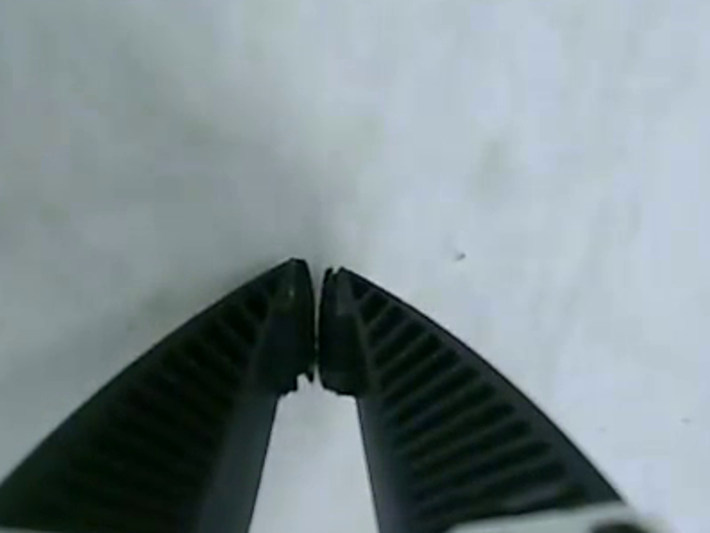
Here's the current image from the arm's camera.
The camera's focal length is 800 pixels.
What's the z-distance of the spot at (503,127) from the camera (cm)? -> Looks like 14 cm.
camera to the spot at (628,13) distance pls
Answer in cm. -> That's 13 cm.
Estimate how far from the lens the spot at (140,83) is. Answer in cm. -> About 13 cm from the camera.
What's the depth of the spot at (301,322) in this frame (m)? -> Its depth is about 0.12 m.
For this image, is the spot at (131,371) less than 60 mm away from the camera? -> No.
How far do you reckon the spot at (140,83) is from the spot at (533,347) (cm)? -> roughly 8 cm
